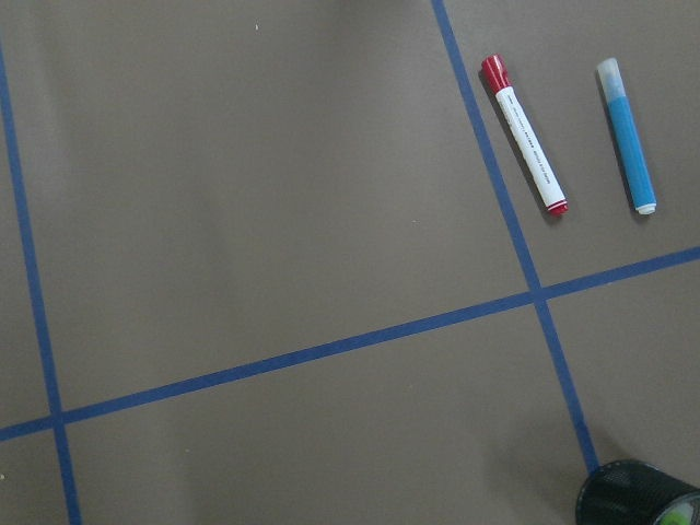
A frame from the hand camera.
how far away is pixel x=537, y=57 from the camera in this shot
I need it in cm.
Its depth is about 43.9 cm.
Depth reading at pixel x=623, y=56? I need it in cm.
Maybe 43.5 cm.
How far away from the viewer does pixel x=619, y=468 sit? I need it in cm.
It's about 37.5 cm away.
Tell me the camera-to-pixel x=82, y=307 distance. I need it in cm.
42.6 cm from the camera.
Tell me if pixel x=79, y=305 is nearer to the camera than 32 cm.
nope
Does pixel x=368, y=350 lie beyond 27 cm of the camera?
yep
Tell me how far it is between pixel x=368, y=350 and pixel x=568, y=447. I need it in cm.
Close to 17.0 cm.
